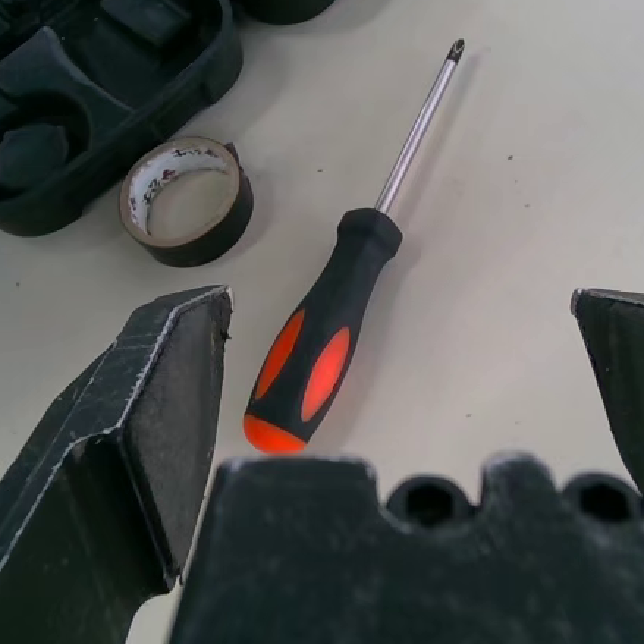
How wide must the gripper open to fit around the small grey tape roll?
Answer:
Around 50 mm.
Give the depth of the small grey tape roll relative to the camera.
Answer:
Around 236 mm.
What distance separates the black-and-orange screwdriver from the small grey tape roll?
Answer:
Around 83 mm.
